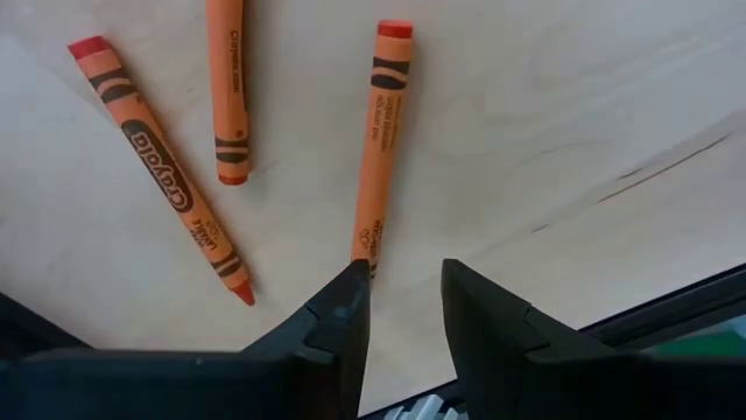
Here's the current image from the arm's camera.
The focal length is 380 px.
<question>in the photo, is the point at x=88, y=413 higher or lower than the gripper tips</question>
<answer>lower</answer>
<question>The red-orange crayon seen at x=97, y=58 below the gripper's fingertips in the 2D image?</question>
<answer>no</answer>
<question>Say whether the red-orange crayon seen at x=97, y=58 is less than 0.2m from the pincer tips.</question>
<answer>yes</answer>
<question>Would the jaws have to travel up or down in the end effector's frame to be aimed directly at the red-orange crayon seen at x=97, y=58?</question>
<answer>up</answer>
